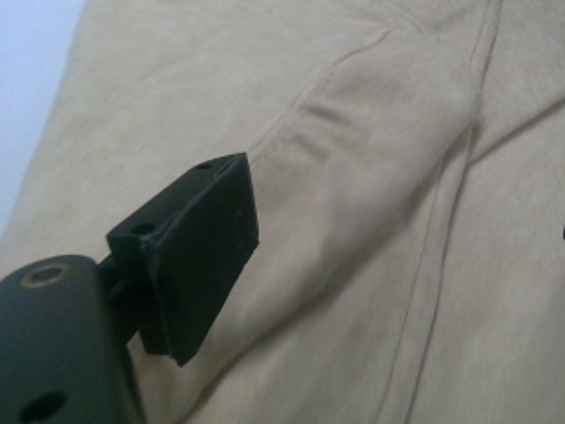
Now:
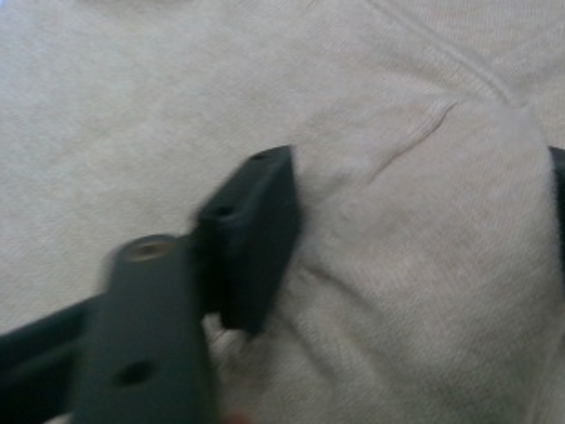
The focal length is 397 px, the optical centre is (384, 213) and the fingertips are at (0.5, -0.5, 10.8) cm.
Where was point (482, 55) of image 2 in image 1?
[410, 10]
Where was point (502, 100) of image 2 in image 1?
[418, 31]
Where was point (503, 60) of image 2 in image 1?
[424, 12]
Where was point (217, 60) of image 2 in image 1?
[242, 20]
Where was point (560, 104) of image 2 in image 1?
[460, 37]
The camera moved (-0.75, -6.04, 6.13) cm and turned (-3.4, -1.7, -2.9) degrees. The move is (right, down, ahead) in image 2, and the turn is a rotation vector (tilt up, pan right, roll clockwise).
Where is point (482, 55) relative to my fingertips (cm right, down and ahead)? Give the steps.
Same point in image 1: (410, 10)
Lens distortion: small
With the camera's turn undone = (410, 10) rotated by (3.4, 1.7, 2.9) degrees = (434, -19)
Disparity in y = -19 - 55 = -74 px
Pixels from centre = -19 - 213 = -232 px
Depth = (focal length · move down - pixels from centre · move ahead) / disparity = (397 · (-6.04) - (-232) · 6.13) / (-74) = (-2397.88 - (-1422.16)) / (-74) = -975.72 / (-74) = 13.2 cm
Right of the camera = (x - centre x) · depth / focal length = (482 - 384) · 13.2 / 397 = 3.3 cm
Down from the camera = (y - centre y) · depth / focal length = (55 - 213) · 13.2 / 397 = -5.3 cm
Offset = (right, down, depth) - fingertips = (3.3, -5.3, 13.2) - (0.5, -0.5, 10.8) = (2.8, -4.8, 2.4) cm
Between the fingers? no
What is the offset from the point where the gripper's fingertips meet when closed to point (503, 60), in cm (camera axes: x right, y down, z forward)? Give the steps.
Same point in image 1: (424, 12)
Lens distortion: small
With the camera's turn undone = (424, 12) rotated by (3.4, 1.7, 2.9) degrees = (449, -17)
Disparity in y = -17 - 60 = -77 px
Pixels from centre = -17 - 213 = -230 px
Depth = (focal length · move down - pixels from centre · move ahead) / disparity = (397 · (-6.04) - (-230) · 6.13) / (-77) = (-2397.88 - (-1409.9)) / (-77) = -987.98 / (-77) = 12.8 cm
Right of the camera = (x - centre x) · depth / focal length = (503 - 384) · 12.8 / 397 = 3.8 cm
Down from the camera = (y - centre y) · depth / focal length = (60 - 213) · 12.8 / 397 = -4.9 cm
Offset = (right, down, depth) - fingertips = (3.8, -4.9, 12.8) - (0.5, -0.5, 10.8) = (3.3, -4.4, 2.0) cm
Between the fingers? no
